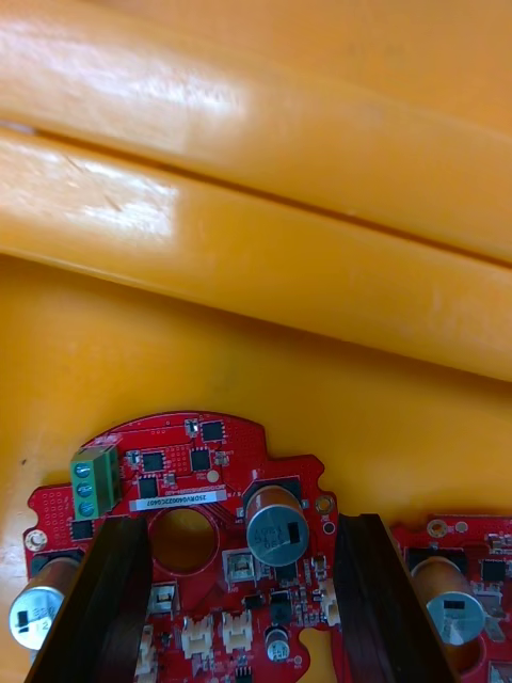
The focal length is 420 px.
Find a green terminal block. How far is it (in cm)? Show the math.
Location: (94, 480)
Endpoints: (92, 446), (100, 517)
Apparent size = √((100 - 92)² + (517 - 446)²) = 71 px
Physical size ≈ 1.9 cm
Depth = focal length · physical size / apparent size = 420 · 1.9 / 71 = 11.2 cm
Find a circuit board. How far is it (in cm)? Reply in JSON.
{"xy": [214, 470], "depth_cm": 12.3}
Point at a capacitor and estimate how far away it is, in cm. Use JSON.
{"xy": [275, 523], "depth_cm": 10.7}
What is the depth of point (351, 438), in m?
0.13
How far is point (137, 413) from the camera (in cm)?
12.2
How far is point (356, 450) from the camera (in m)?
0.13
